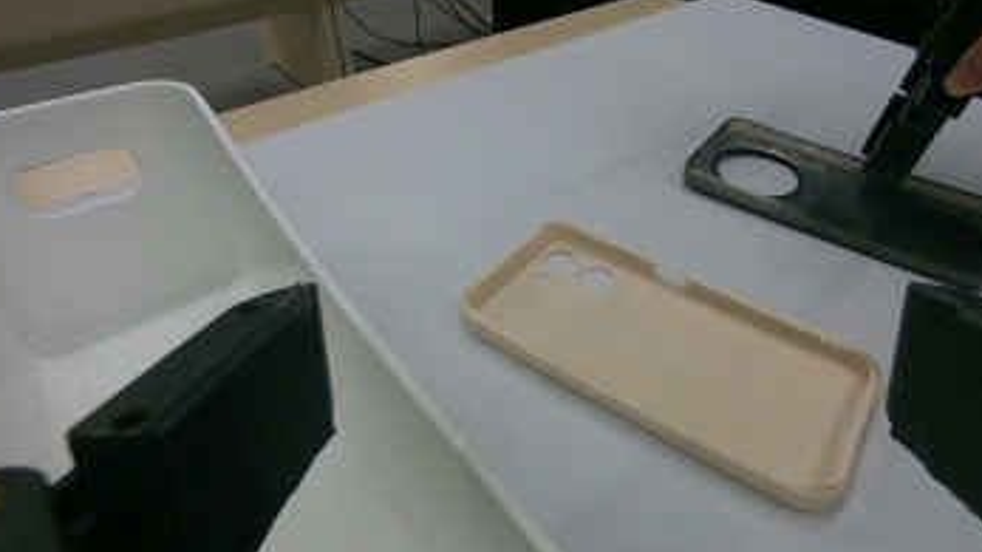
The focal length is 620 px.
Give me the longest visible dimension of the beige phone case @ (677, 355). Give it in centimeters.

17.0

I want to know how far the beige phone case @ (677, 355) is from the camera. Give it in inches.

10.4

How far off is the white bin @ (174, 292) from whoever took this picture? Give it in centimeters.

27.7

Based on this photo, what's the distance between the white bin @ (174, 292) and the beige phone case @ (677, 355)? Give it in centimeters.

22.7

